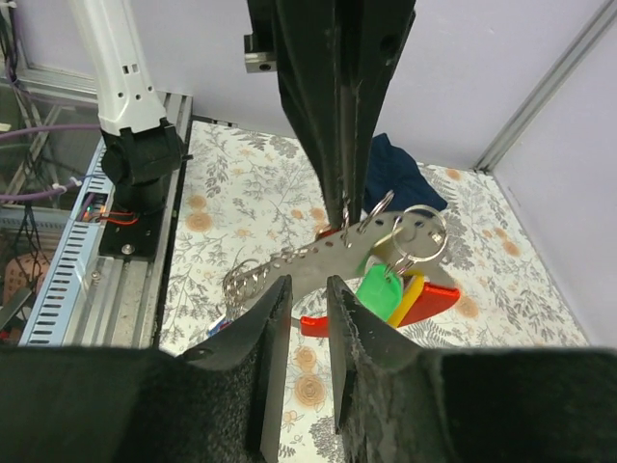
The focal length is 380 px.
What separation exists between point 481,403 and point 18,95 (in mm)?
845

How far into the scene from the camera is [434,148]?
918 millimetres

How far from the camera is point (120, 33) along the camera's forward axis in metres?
0.385

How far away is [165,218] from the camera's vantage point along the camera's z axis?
55.2cm

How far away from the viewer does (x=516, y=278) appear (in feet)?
2.316

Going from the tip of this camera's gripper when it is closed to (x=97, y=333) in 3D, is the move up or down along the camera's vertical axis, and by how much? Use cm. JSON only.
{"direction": "down", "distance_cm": 9.3}

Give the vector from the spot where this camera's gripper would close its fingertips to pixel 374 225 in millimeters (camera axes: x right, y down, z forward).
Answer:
(29, -23, 23)

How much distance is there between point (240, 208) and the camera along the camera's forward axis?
61.1 cm

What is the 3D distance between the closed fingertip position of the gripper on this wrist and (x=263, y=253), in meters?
0.426

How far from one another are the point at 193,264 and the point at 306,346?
0.191 m

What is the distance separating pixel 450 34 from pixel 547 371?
81.9 cm

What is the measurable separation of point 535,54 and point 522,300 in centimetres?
49.6

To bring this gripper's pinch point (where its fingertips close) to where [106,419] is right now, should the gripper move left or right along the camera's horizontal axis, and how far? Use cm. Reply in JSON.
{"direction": "left", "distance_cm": 1.6}

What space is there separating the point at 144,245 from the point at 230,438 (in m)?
0.505

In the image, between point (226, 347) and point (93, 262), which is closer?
point (226, 347)

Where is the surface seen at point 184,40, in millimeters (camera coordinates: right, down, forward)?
(-229, -351, 673)

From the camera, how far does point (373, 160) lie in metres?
0.746

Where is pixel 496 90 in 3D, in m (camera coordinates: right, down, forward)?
(0.399, -0.316, 0.810)

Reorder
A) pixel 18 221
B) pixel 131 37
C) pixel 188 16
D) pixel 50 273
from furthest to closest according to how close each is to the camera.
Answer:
pixel 188 16, pixel 18 221, pixel 50 273, pixel 131 37

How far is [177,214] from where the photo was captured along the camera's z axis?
1.881 ft

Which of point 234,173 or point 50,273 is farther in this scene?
point 234,173

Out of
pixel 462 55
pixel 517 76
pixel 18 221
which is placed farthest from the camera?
pixel 517 76

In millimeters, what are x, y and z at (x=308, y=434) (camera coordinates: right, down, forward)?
(-3, 226, 427)

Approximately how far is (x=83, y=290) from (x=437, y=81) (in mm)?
741

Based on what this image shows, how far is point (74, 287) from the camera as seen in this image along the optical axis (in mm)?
453

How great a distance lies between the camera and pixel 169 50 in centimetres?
68.4

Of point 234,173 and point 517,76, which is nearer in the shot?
point 234,173
